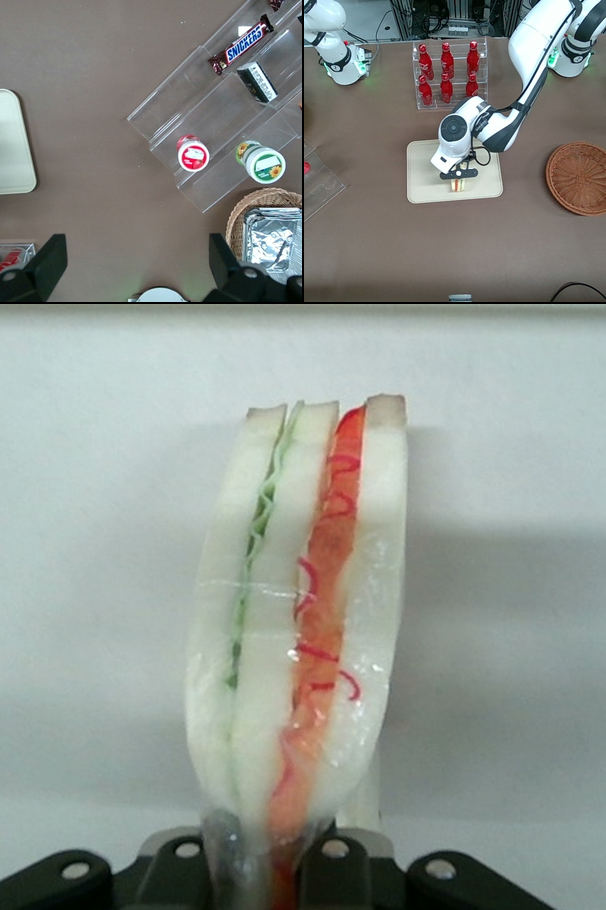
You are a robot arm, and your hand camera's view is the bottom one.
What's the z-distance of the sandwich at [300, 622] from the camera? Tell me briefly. The sandwich at [300, 622] has a depth from the camera of 0.129 metres.
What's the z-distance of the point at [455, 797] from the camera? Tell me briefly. The point at [455, 797] has a depth from the camera of 0.250 metres.
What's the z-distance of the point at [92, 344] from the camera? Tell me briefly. The point at [92, 344] has a depth from the camera of 0.211 metres.
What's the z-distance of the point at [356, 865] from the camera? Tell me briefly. The point at [356, 865] has a depth from the camera of 0.112 metres.
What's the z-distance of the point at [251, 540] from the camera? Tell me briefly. The point at [251, 540] has a depth from the camera of 0.142 metres.
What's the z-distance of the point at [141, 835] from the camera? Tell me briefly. The point at [141, 835] has a depth from the camera of 0.263 metres.
